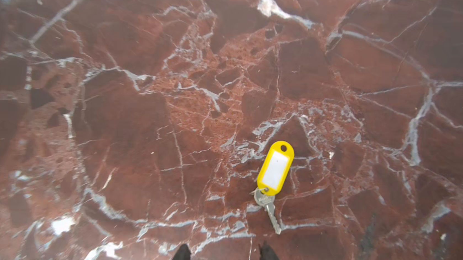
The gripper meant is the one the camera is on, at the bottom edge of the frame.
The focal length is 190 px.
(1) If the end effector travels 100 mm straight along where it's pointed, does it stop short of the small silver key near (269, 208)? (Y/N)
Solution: N
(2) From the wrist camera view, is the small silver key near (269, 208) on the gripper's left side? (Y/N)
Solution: N
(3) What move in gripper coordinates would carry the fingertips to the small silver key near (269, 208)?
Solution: right by 42 mm, down by 31 mm and forward by 59 mm
